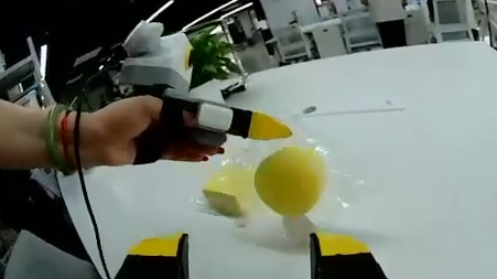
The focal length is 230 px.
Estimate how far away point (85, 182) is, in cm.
80.6
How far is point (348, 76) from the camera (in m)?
0.723
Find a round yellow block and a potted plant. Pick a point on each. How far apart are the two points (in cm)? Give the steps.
Round yellow block: at (289, 178), depth ≈ 23.6 cm
Potted plant: at (214, 64), depth ≈ 81.8 cm
Gap across the image ≈ 33.9 cm
Depth gap = 81.8 - 23.6 = 58.2 cm
Straight-line distance = sqrt(gap across the image^2 + depth gap^2) = sqrt(33.9^2 + 58.2^2) = 67.4 cm
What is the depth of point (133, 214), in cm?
46.3
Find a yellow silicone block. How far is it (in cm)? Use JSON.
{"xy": [228, 192], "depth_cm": 35.1}
